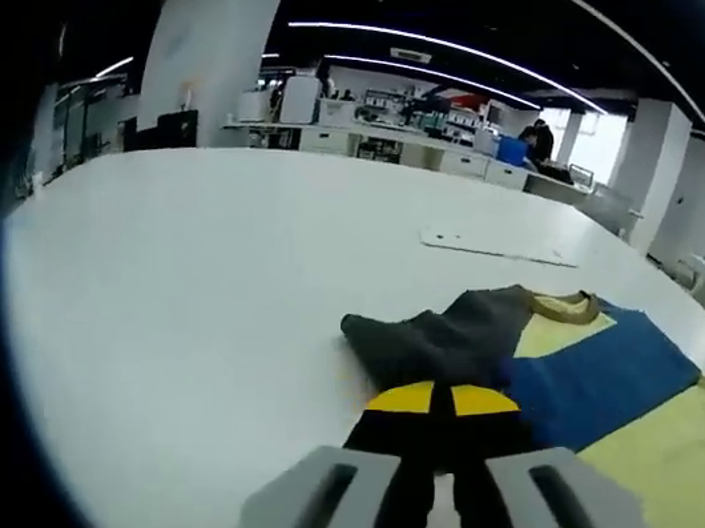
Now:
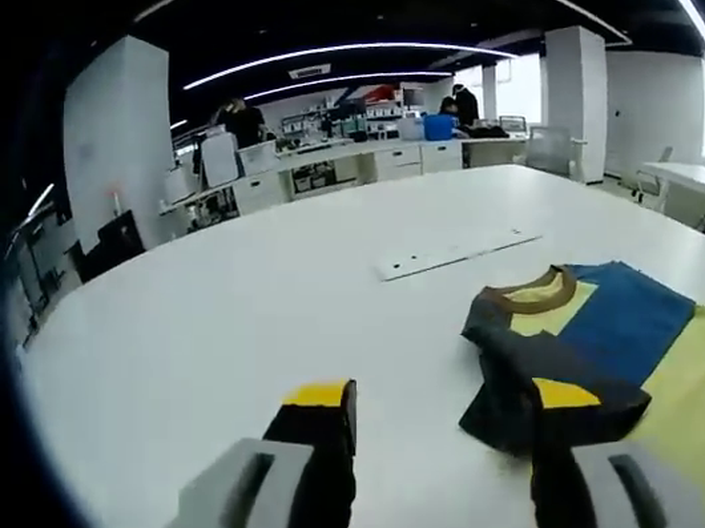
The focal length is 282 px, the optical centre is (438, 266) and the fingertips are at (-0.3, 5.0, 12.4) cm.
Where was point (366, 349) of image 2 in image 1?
[387, 288]
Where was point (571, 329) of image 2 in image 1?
[579, 347]
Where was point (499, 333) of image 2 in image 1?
[515, 325]
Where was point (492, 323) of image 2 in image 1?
[513, 315]
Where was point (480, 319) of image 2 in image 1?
[504, 303]
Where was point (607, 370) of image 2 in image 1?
[604, 393]
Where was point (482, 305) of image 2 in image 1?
[509, 297]
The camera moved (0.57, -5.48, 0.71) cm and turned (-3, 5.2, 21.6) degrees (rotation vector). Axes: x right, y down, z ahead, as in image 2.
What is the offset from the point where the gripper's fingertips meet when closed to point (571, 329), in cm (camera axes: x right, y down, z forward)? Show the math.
Same point in image 1: (579, 347)
Lens distortion: too large to triangulate
Depth ≈ 27.0 cm
Right of the camera ≈ 14.1 cm
Down from the camera ≈ 6.7 cm
Offset = (right, down, depth) - fingertips = (14.1, 6.7, 27.0) - (-0.3, 5.0, 12.4) = (14.4, 1.7, 14.6) cm
Between the fingers? no
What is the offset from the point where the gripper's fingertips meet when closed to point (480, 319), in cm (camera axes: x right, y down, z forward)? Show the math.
Same point in image 1: (504, 303)
Lens distortion: small
With the camera's turn undone = (504, 303) rotated by (3, -5.2, -21.6) degrees = (484, 266)
Parallax in y = 266 - 319 = -53 px
Pixels from centre = 266 - 266 = 0 px
Depth = (focal length · move down - pixels from centre · move ahead) / parallax = (282 · (-5.48) - 0 · 0.71) / (-53) = (-1545.36 - 0) / (-53) = -1545.36 / (-53) = 29.2 cm
Right of the camera ≈ 4.5 cm
Down from the camera ≈ 5.6 cm
Offset = (right, down, depth) - fingertips = (4.5, 5.6, 29.2) - (-0.3, 5.0, 12.4) = (4.8, 0.6, 16.8) cm
Between the fingers? no
